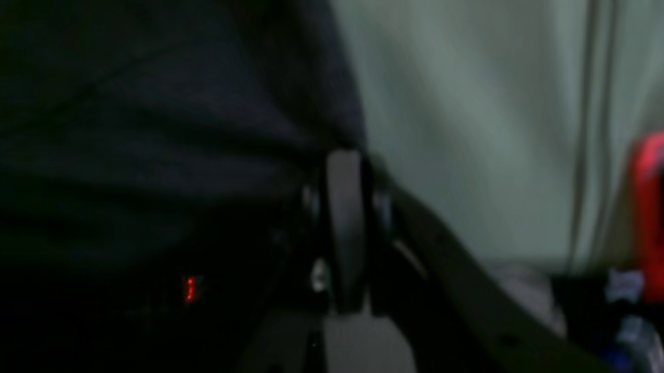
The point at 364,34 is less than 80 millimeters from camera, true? no
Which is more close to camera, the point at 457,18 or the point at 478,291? the point at 478,291
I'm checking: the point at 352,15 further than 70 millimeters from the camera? yes
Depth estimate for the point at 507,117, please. 151 millimeters
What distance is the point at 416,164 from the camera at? 156 millimeters
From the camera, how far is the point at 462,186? 153 millimeters
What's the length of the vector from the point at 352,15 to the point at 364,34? 9 millimeters
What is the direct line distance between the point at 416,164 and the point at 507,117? 41 millimeters
